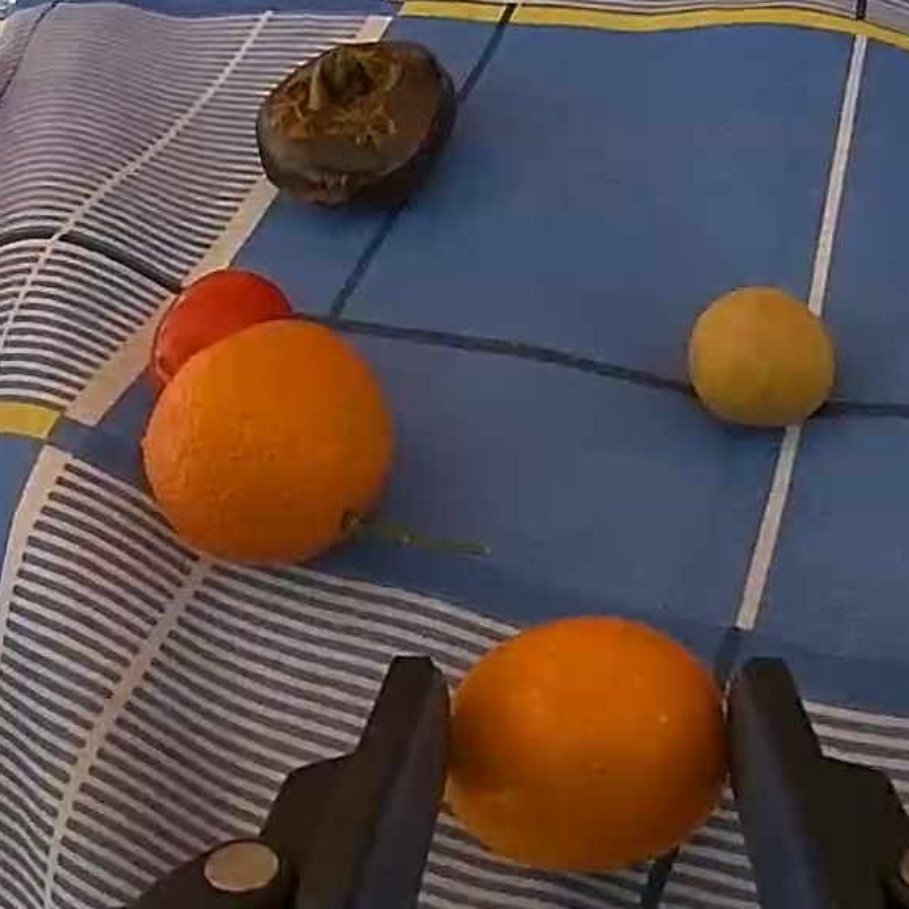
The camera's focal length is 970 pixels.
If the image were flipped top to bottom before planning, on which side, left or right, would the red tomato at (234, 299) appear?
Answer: Left.
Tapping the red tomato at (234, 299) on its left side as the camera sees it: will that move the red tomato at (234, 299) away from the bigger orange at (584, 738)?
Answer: No.
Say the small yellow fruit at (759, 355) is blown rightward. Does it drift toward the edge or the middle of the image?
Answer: The edge.
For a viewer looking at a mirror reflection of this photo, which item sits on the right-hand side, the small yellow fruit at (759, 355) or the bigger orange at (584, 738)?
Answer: The bigger orange.
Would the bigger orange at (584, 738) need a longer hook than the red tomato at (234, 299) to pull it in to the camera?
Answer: No.
